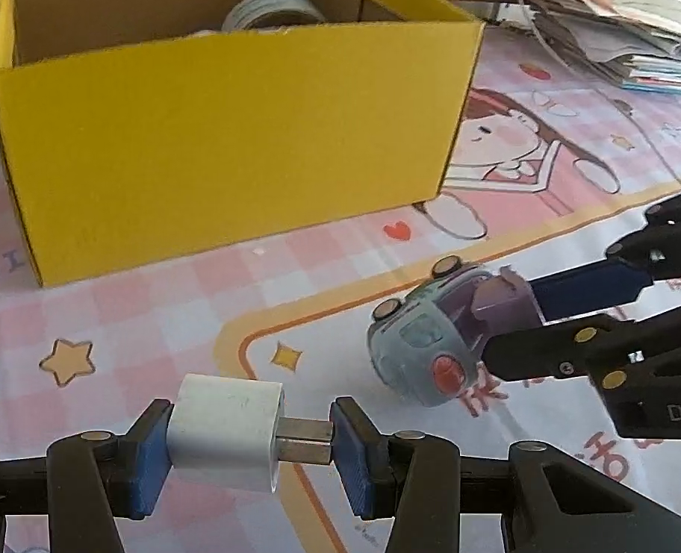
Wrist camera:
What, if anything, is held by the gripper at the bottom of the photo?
The gripper is holding a small white block with a metal connector protruding from one side.

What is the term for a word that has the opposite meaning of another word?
A word with the opposite meaning of another is called an antonym.

How far off is the surface at <256, 375> from whoever took this picture? Write numbers in words.
twenty-four centimetres

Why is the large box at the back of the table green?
The large box is not green; it is yellow.

what depth is the yellow box at <227, 150> at
Write numbers in words.
twenty-four centimetres

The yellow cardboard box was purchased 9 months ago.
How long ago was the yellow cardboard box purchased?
9 months ago.

Looking from the camera, how much further away is the surface at <479, 260> than the surface at <245, 308>? Write numbers in words.
five centimetres

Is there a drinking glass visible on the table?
No, there is not.

What's the z-distance of the surface at <39, 339> from the camera? Write numbers in words.
twenty-three centimetres

